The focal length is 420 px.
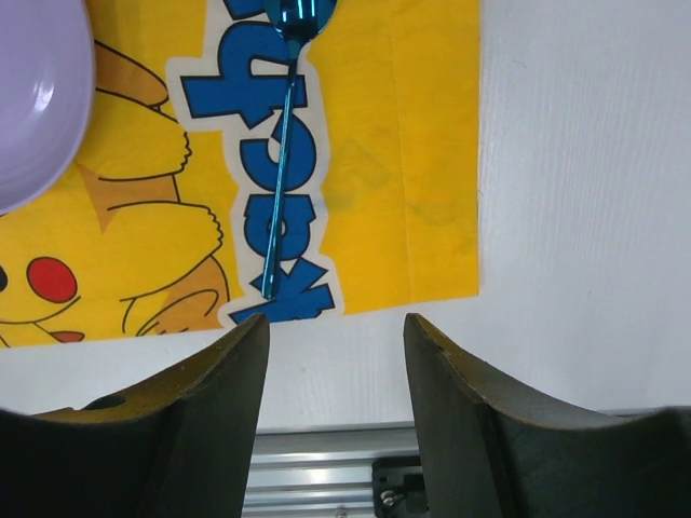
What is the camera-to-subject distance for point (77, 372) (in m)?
0.317

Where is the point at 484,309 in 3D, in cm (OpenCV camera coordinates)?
(9.6, 3.2, 29.3)

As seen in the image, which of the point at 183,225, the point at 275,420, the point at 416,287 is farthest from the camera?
the point at 275,420

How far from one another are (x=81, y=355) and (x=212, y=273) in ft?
0.419

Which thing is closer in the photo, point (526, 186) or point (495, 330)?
point (526, 186)

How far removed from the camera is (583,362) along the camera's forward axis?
31.4 centimetres

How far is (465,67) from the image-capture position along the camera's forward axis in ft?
0.736

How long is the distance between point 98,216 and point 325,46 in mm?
170

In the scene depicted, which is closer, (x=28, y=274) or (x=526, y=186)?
(x=526, y=186)

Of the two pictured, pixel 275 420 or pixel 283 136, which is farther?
pixel 275 420

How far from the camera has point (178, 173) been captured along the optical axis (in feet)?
0.817

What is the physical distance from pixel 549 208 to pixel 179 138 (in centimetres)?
22.5

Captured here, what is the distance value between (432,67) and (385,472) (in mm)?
312

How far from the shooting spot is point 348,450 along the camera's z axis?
352 millimetres

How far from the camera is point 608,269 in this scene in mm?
279

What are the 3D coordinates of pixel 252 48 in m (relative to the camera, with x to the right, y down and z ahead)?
(-0.049, -0.113, 0.220)

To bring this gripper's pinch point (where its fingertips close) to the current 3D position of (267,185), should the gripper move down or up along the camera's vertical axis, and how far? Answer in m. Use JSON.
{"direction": "up", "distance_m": 0.066}

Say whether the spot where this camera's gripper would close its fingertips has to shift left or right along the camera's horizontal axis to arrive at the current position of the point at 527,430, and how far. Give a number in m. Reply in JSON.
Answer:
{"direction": "right", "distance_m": 0.027}

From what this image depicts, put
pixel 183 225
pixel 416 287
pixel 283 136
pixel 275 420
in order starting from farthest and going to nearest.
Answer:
1. pixel 275 420
2. pixel 416 287
3. pixel 183 225
4. pixel 283 136

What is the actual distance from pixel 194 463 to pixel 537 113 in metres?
0.241

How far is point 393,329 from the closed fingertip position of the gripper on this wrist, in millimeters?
158

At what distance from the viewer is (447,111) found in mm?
234

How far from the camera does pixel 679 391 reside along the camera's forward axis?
0.327 metres

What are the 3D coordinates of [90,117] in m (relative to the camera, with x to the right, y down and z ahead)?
(-0.130, -0.074, 0.213)

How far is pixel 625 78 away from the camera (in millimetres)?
227

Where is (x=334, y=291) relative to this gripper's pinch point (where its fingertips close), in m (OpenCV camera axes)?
(-0.004, 0.000, 0.136)

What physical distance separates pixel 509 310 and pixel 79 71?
0.291 m
